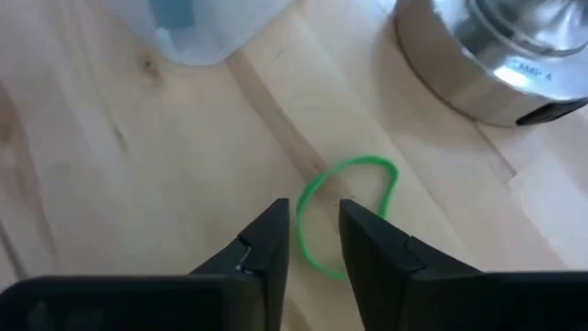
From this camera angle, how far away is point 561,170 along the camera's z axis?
17.8 cm

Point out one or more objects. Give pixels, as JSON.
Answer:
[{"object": "green rubber band", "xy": [393, 183]}]

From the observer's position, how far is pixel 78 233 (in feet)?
0.410

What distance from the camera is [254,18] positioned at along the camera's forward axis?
17.3cm

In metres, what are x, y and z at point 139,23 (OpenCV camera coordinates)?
(-0.082, -0.075, 0.159)

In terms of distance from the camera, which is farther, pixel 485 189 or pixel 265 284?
pixel 485 189

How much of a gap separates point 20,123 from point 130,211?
6.5 centimetres

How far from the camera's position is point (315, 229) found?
0.467 ft

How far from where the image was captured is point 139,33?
157mm

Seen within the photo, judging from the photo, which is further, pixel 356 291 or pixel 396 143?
pixel 396 143

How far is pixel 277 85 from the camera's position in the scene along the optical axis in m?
0.163

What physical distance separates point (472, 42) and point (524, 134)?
0.234 ft

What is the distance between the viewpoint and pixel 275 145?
0.152 m

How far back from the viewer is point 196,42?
159 millimetres

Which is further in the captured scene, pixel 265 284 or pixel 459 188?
pixel 459 188

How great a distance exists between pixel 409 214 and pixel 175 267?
11.4cm

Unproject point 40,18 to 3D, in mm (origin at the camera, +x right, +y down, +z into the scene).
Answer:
(-128, -74, 151)

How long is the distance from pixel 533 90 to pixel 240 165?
15.1cm
